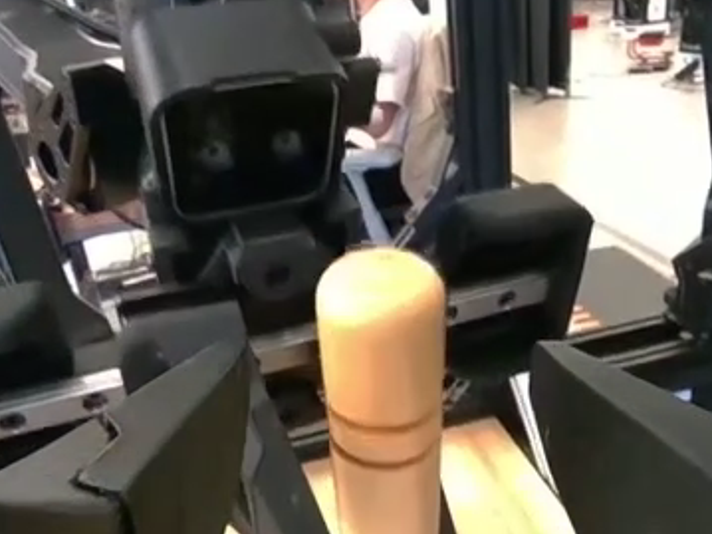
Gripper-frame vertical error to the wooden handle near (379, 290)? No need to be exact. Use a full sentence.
From the hand camera's perspective, the wooden handle near (379, 290) is offset from the gripper centerline by 1 inch up.

